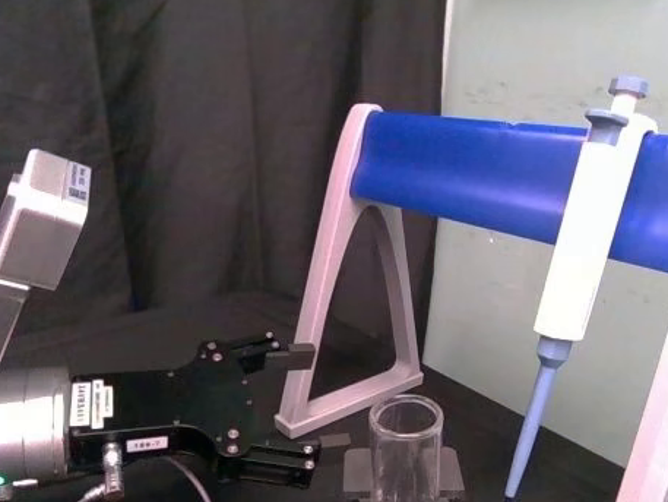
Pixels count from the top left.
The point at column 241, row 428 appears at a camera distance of 32 cm.
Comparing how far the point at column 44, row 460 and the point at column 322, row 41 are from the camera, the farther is the point at column 322, row 41.
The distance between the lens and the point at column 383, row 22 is 84 cm.
